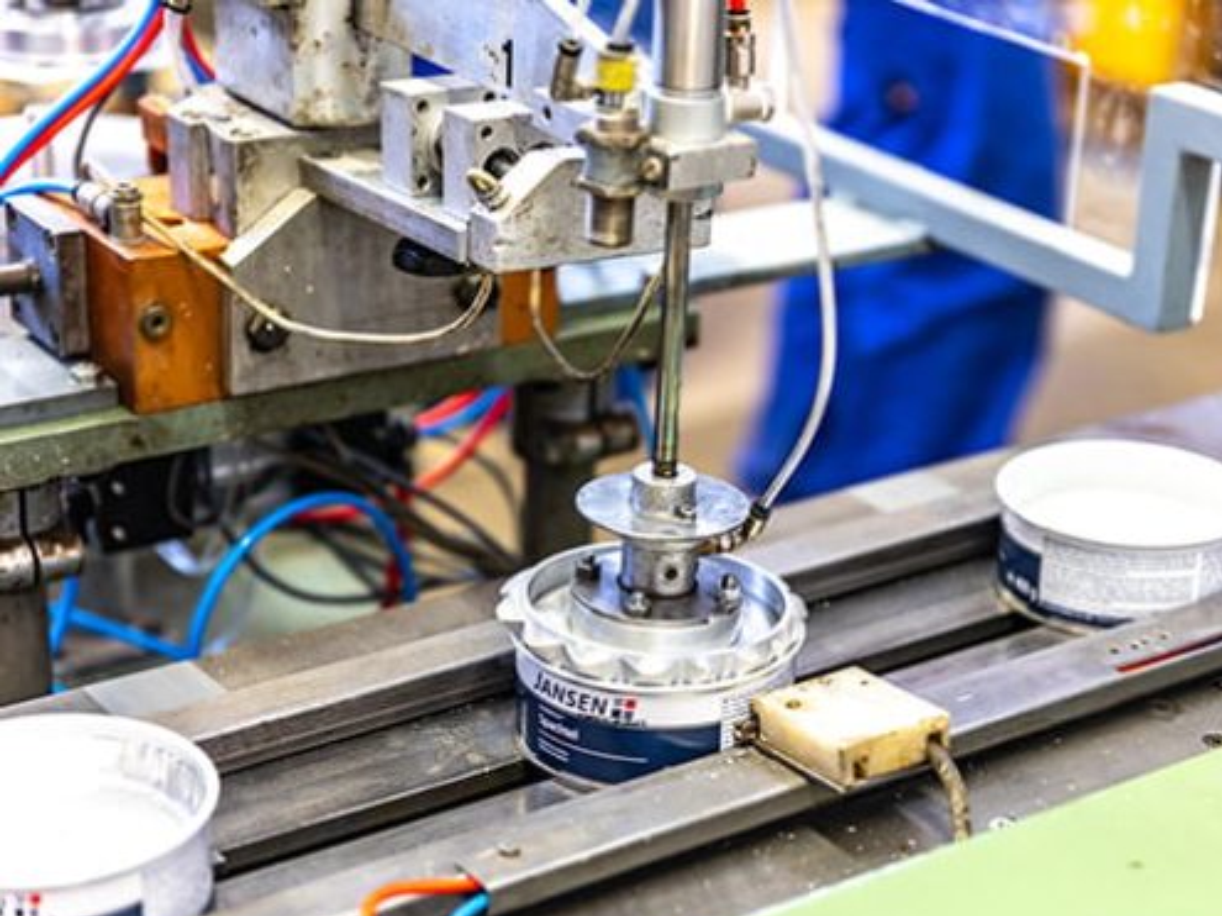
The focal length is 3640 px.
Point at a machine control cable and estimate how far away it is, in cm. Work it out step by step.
Pixel: (319, 329)
Endpoints: (144, 223), (475, 322)
Apparent size = √((475 - 144)² + (322 - 223)²) = 345 px
Physical size ≈ 18.1 cm
Depth = focal length · physical size / apparent size = 3640 · 18.1 / 345 = 191.0 cm
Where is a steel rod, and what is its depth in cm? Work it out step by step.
Pixel: (672, 337)
Endpoints: (665, 477), (680, 201)
Apparent size = √((680 - 665)² + (477 - 201)²) = 276 px
Physical size ≈ 13.4 cm
Depth = focal length · physical size / apparent size = 3640 · 13.4 / 276 = 176.7 cm
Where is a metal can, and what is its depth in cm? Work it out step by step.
Pixel: (640, 667)
Endpoints: (519, 687), (803, 643)
Apparent size = √((803 - 519)² + (687 - 643)²) = 287 px
Physical size ≈ 14.2 cm
Depth = focal length · physical size / apparent size = 3640 · 14.2 / 287 = 180.1 cm
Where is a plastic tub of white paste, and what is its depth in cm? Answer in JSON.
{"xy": [1119, 532], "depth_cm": 200.8}
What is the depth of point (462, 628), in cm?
194.3
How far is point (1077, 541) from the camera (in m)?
1.952
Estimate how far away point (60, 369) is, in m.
2.021
